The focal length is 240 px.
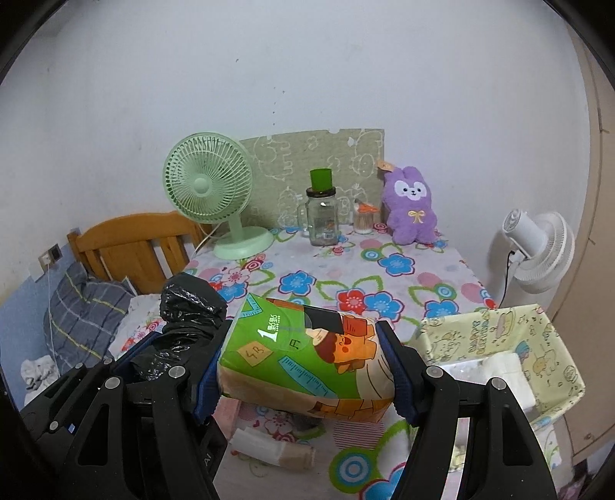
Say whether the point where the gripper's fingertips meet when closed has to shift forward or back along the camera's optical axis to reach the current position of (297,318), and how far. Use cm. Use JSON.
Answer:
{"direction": "back", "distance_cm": 2.3}

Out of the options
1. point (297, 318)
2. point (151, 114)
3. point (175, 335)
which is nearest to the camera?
point (297, 318)

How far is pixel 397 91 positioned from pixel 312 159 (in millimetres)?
321

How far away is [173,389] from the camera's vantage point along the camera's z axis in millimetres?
63

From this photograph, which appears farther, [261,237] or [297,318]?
[261,237]

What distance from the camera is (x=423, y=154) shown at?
571mm

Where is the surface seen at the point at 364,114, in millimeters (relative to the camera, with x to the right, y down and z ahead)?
(160, -405, 535)

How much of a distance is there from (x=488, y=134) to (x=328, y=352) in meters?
0.819

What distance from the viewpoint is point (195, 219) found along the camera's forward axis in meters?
0.518

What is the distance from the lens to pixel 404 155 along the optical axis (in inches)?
22.94

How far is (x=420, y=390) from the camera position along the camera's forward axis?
66mm

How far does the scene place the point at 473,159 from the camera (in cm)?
54.6

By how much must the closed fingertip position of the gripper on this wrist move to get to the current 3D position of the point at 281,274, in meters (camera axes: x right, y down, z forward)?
(-0.053, -0.013, 0.378)

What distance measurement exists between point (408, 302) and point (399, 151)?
43.8 centimetres

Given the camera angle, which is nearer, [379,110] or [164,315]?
[164,315]

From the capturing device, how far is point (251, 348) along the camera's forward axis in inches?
3.39

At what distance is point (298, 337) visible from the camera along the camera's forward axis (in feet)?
0.316

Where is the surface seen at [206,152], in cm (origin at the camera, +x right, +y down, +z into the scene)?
(-20.0, -22.6, 41.1)

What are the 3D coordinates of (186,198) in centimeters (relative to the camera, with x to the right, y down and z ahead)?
(-26.2, -14.4, 46.3)

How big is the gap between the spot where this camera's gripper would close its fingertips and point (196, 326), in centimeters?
7.3

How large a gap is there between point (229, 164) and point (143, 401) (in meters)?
0.458

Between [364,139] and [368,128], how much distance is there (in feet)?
0.115

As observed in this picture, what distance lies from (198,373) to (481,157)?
0.838 meters

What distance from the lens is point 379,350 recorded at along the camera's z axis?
94 millimetres

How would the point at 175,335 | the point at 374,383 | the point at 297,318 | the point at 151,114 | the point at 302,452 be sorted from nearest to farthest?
the point at 374,383 → the point at 297,318 → the point at 175,335 → the point at 302,452 → the point at 151,114

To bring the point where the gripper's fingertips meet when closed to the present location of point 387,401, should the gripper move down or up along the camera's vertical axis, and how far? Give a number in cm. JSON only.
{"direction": "down", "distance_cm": 1.7}

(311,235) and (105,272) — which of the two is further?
(105,272)
